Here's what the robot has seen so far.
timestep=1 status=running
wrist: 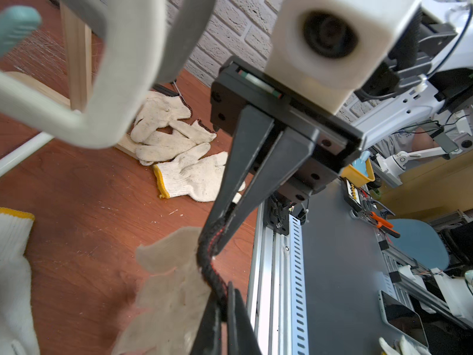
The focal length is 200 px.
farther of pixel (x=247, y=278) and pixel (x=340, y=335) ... Pixel (x=340, y=335).
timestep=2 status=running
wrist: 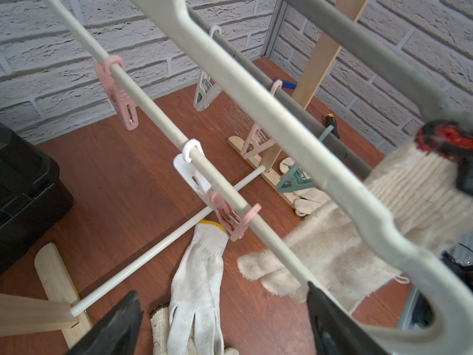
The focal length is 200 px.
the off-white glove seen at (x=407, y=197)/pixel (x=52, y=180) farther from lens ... Pixel (x=52, y=180).
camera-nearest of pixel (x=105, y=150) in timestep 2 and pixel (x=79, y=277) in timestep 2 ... Pixel (x=79, y=277) in timestep 2.
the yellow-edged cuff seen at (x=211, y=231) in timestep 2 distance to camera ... 36.8 cm.
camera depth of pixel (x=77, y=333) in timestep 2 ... 26.0 cm.
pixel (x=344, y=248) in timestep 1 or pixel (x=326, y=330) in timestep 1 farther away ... Pixel (x=344, y=248) in timestep 1.
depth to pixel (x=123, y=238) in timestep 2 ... 34.1 cm.
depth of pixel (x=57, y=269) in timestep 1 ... 22.0 cm.
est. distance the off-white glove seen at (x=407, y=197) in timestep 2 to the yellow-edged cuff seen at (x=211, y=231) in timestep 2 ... 30.3 cm.
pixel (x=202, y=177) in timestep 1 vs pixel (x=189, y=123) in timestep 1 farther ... Pixel (x=189, y=123) in timestep 1.
